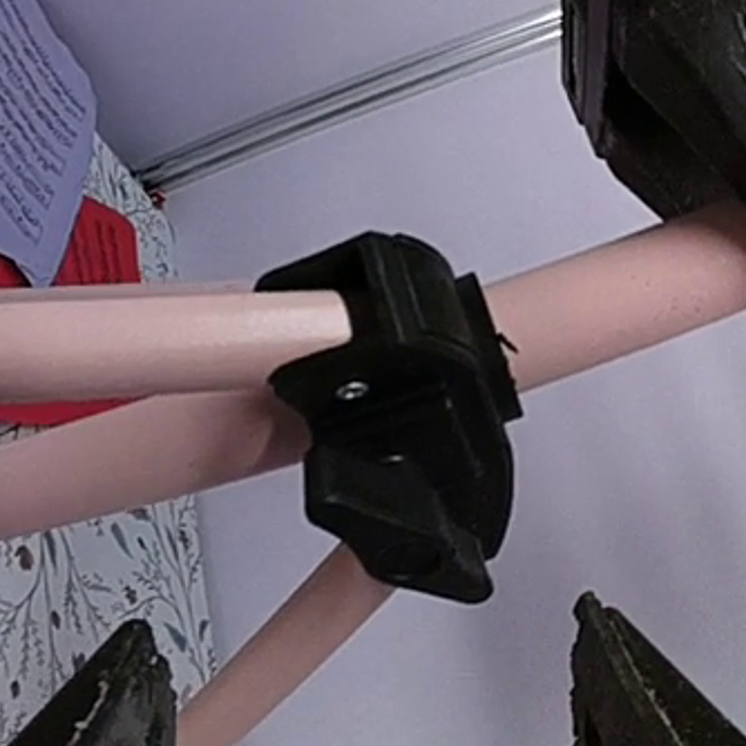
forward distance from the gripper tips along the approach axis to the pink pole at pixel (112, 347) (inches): 0.6
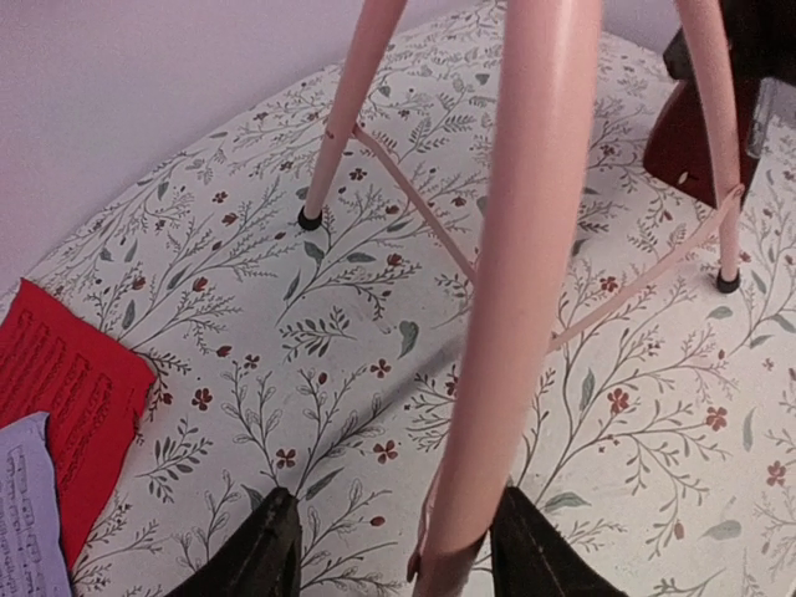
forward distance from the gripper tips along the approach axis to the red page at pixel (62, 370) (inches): 7.0
